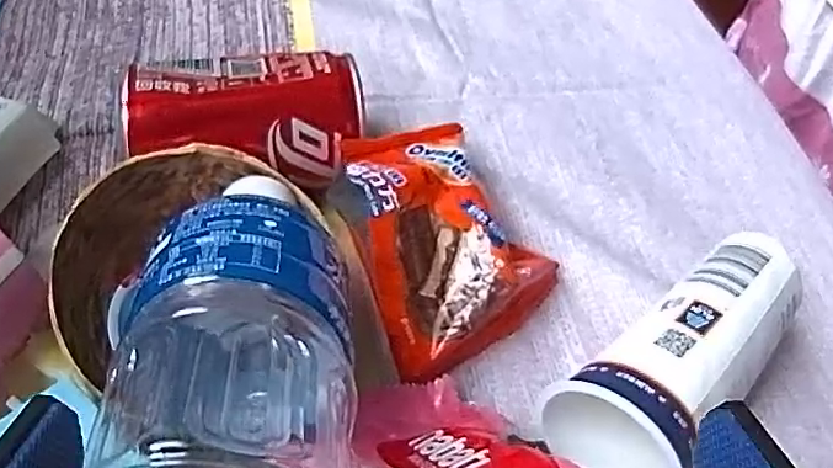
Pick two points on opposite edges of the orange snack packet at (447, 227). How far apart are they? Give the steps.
Actual size ≈ 8.8 cm
Opposite edges: (416, 132), (486, 347)
Apparent size = √((486 - 416)² + (347 - 132)²) = 226 px
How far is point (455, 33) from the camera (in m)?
0.401
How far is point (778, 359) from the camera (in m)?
0.279
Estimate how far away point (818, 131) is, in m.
0.721
